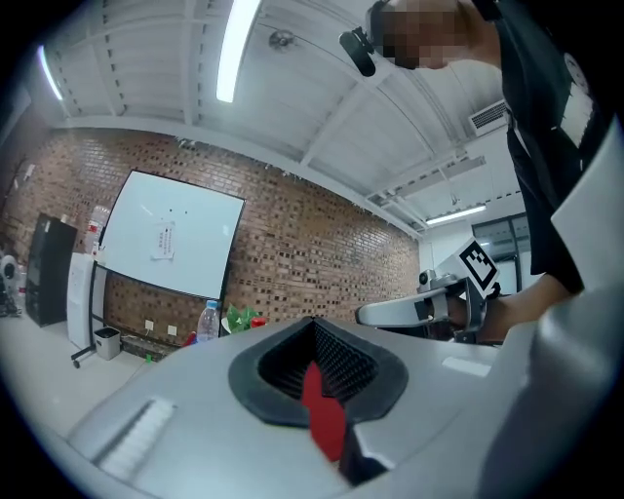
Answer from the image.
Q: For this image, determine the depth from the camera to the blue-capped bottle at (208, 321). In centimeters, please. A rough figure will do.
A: 36
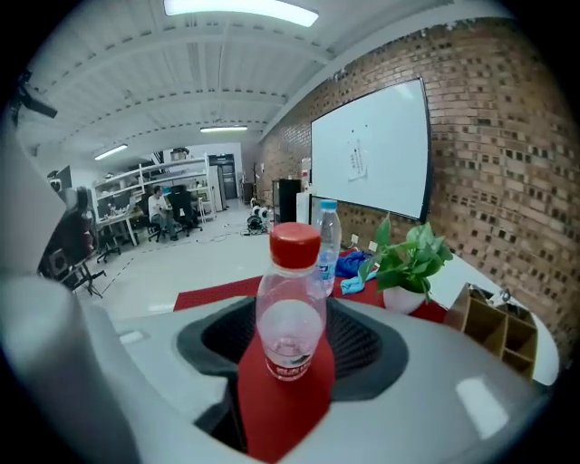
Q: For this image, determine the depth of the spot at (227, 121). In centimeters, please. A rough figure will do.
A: 316
